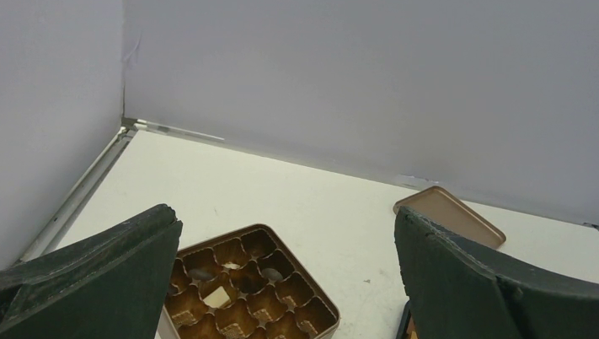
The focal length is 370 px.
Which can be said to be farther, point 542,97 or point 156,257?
point 542,97

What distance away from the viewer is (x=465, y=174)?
2.790ft

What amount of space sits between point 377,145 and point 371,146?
0.015m

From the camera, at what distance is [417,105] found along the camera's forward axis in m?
0.750

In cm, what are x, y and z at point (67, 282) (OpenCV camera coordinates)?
(-5.1, 2.5, 7.8)

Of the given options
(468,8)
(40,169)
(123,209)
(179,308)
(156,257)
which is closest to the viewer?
(156,257)

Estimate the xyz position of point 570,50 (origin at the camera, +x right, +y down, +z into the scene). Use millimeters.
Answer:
(512, -225, 686)

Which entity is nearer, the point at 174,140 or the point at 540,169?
the point at 174,140

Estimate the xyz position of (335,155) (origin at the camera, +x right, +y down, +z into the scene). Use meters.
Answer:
(0.081, -0.031, 0.820)

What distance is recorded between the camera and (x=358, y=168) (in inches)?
32.98

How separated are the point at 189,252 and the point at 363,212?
0.365 m

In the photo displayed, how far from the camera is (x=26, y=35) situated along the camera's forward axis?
0.407m

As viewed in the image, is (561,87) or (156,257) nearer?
(156,257)

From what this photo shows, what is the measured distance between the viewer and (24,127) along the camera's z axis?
0.441 meters

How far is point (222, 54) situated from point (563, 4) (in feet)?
2.025

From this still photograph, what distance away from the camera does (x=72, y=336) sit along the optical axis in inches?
3.12

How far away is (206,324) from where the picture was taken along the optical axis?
413 mm

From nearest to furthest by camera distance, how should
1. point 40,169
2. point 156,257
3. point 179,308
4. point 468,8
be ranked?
1. point 156,257
2. point 179,308
3. point 40,169
4. point 468,8

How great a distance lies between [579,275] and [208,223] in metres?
0.735

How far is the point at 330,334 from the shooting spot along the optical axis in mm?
435

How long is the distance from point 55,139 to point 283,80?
402 mm

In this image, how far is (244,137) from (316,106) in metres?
0.169

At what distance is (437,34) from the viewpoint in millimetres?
670
